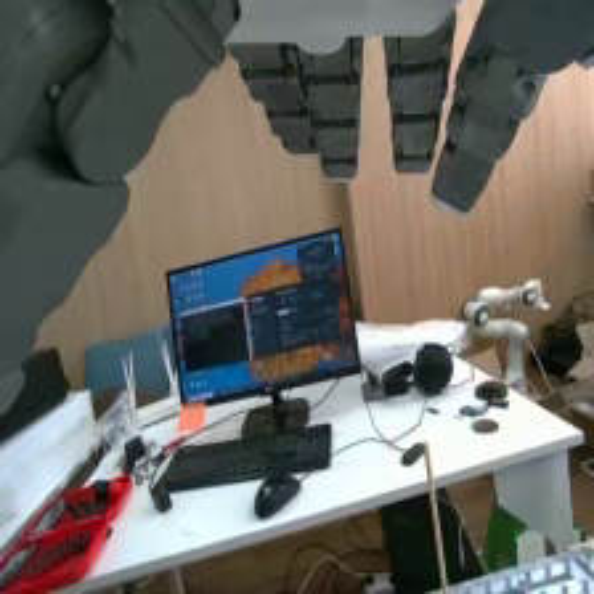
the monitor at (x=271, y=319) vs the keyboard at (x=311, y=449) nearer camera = the keyboard
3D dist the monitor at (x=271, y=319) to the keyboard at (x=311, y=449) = 32cm
